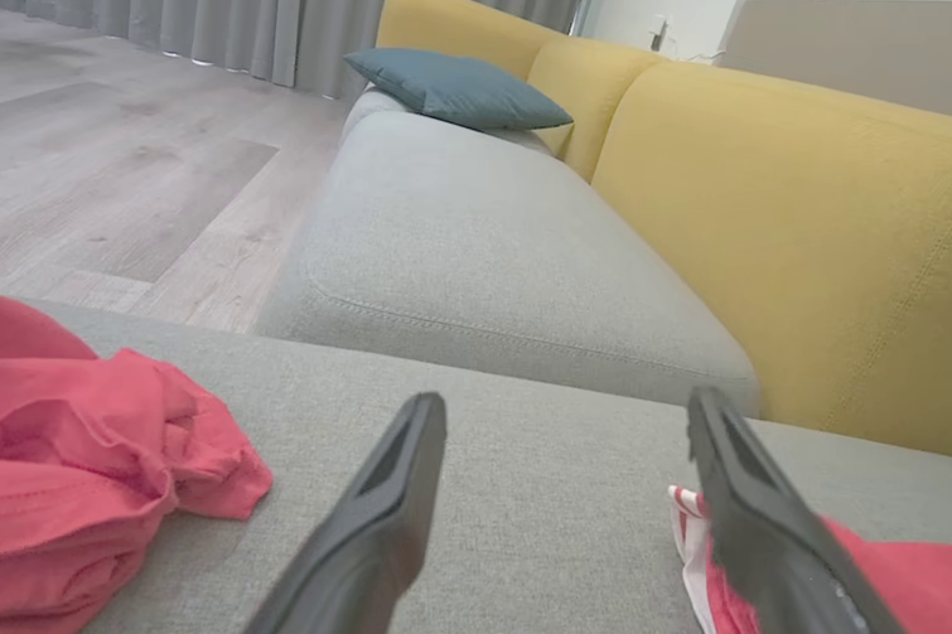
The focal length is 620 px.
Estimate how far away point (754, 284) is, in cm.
86.7
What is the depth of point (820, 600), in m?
0.067
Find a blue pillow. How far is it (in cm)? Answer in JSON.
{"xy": [455, 88], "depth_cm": 155.9}
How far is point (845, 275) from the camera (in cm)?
70.9
